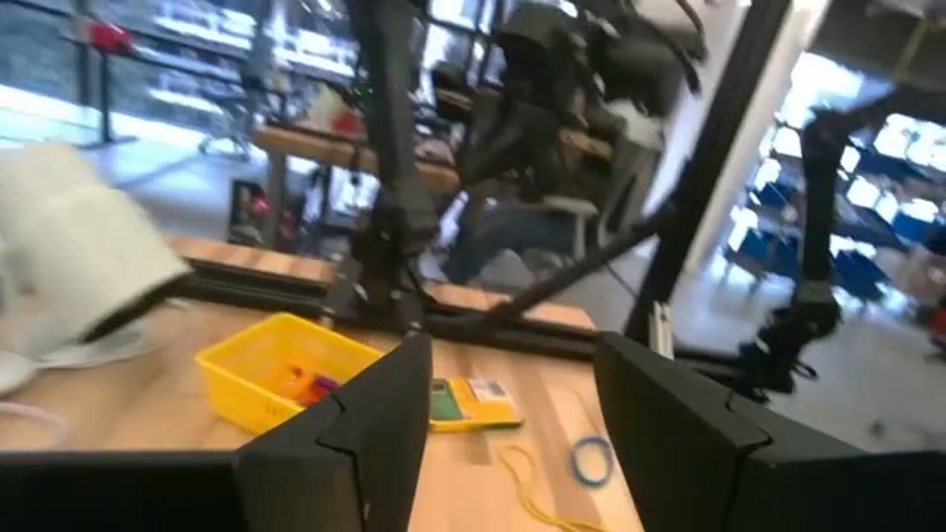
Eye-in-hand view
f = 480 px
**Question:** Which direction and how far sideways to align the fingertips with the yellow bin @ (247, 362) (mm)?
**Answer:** 219mm left

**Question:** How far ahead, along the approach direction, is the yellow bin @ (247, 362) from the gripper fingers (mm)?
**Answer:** 282mm

